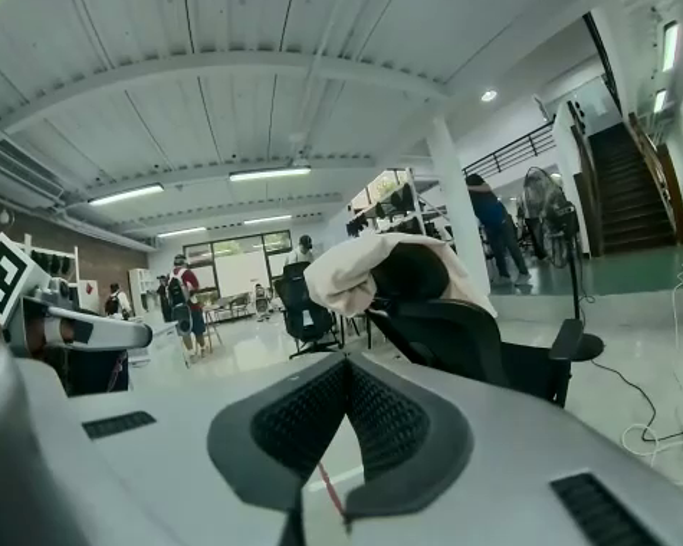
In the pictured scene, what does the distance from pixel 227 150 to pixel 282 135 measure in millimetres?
827

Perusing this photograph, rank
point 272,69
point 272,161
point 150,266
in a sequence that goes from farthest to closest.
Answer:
point 150,266 → point 272,161 → point 272,69

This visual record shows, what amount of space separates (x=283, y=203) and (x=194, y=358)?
3.633 metres

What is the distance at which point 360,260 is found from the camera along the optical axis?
0.404m

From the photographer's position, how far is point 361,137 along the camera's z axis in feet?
9.790

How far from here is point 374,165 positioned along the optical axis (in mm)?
3749

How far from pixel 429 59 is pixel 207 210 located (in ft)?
16.799

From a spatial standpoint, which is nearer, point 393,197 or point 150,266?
point 393,197

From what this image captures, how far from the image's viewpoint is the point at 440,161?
236.5 cm

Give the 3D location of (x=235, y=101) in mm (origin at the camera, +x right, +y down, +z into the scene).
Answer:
(-1157, -1767, 1752)

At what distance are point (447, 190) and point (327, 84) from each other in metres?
1.869

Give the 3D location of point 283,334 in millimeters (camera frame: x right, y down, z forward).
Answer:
(-1034, 1110, 3859)

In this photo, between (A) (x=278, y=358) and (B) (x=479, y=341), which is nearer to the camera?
(B) (x=479, y=341)

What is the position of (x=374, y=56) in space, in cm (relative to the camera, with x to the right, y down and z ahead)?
(29.4, -204.6, 146.3)

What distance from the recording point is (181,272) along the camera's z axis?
2803 mm

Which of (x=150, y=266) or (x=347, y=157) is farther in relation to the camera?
(x=150, y=266)

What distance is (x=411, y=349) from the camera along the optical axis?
30.38 inches

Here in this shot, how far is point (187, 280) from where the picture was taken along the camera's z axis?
9.466 feet

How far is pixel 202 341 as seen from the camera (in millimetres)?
3161

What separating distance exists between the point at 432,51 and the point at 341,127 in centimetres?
155.0

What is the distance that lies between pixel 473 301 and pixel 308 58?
2.214m

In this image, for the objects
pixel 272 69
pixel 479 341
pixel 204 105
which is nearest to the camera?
pixel 479 341

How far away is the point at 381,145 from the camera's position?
132.61 inches
